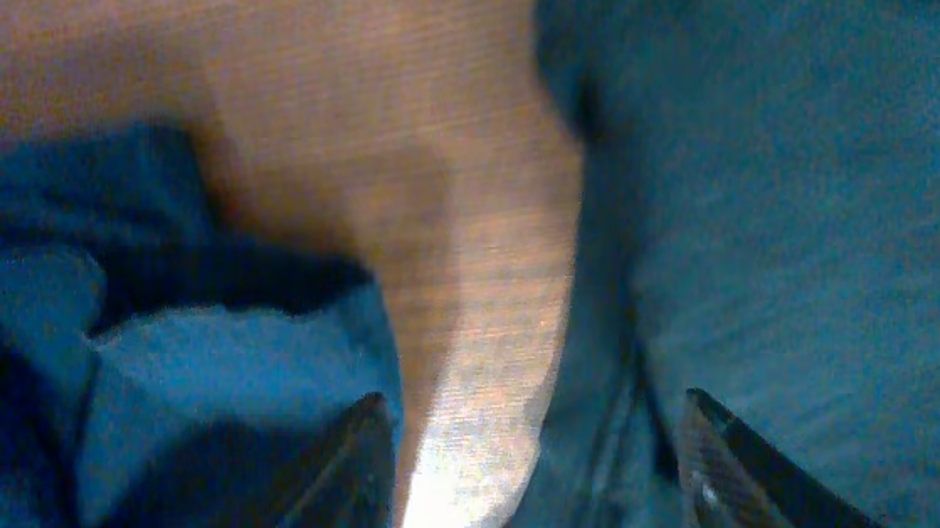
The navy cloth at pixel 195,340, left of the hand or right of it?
Left.
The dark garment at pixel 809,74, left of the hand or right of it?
Right.
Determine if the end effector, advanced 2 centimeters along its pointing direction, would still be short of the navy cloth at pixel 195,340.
Yes.
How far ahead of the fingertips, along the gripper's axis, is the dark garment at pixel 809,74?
About 6.2 centimeters.
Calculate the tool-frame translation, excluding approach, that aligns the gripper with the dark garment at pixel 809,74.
Right 6.5 centimeters, up 4.8 centimeters.
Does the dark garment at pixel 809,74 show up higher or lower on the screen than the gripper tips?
Higher.
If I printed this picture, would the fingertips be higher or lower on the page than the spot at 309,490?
Higher.
